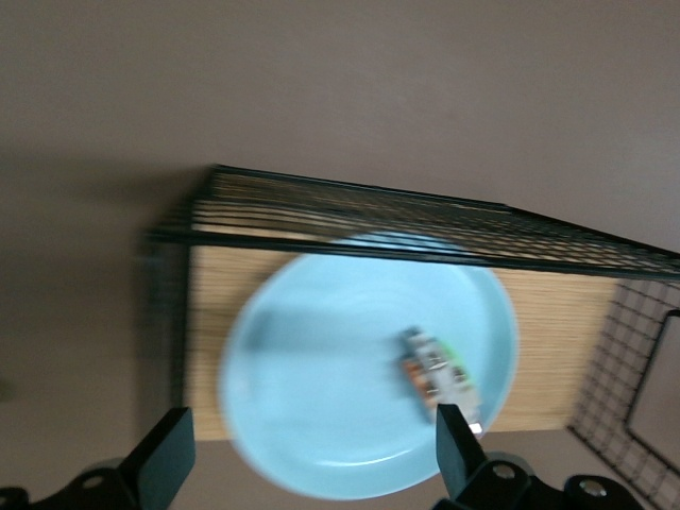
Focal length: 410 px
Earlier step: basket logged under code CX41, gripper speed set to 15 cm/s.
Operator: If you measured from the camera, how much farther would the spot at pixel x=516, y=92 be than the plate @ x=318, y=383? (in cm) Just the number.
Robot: 13.5
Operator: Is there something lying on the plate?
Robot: Yes, a small object.
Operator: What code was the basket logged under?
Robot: The basket was logged under code CX41.
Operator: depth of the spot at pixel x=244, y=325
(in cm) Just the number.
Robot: 23.3
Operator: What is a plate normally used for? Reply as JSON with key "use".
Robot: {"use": "serving food"}
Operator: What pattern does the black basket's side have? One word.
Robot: Grid
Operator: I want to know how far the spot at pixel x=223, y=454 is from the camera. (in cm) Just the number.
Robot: 45.7
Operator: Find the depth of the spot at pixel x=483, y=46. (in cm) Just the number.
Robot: 38.3
